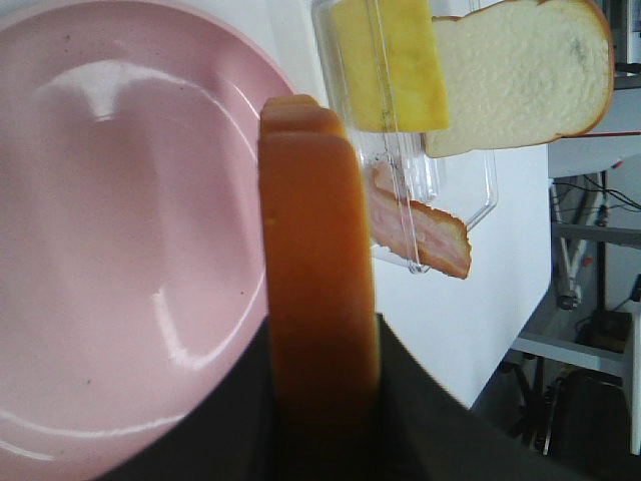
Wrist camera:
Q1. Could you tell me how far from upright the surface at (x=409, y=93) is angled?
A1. 3 deg

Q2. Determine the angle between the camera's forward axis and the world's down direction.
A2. 49 deg

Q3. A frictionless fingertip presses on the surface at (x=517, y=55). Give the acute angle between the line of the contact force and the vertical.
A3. 83 deg

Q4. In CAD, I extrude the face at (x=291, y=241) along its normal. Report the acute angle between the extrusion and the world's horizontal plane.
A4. 47 deg

